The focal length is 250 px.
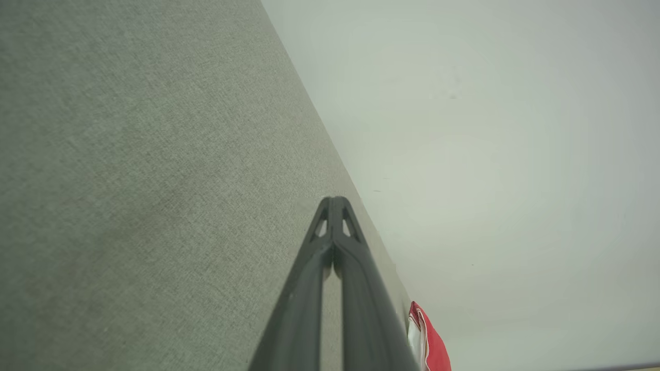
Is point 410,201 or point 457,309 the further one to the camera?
point 457,309

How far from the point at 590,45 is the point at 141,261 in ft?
2.277

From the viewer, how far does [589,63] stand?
16.98 inches

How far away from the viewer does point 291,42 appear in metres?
0.519

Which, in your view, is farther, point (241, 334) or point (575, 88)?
point (575, 88)

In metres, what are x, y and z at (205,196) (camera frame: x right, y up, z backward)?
(-0.076, -0.011, -0.154)

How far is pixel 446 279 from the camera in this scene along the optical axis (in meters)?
0.846

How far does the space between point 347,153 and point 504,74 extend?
36.6 centimetres

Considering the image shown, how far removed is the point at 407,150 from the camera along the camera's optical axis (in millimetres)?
608

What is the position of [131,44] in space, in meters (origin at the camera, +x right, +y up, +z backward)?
(-0.110, 0.075, -0.135)

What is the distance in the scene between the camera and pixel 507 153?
0.563 metres

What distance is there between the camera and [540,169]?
567mm

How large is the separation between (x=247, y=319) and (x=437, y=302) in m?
0.973

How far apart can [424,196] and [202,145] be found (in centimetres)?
61.8

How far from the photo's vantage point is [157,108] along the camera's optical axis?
140 mm

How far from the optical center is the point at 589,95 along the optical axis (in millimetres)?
461

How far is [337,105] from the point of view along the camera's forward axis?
1.893 feet

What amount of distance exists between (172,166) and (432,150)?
57.0 centimetres

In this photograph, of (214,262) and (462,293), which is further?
(462,293)

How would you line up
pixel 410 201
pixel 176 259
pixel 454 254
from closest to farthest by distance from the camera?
pixel 176 259, pixel 410 201, pixel 454 254

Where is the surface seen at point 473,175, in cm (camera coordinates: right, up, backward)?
(35.9, 0.8, -61.3)

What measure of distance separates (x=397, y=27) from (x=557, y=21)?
277 mm

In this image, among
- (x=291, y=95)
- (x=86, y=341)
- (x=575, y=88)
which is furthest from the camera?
(x=575, y=88)
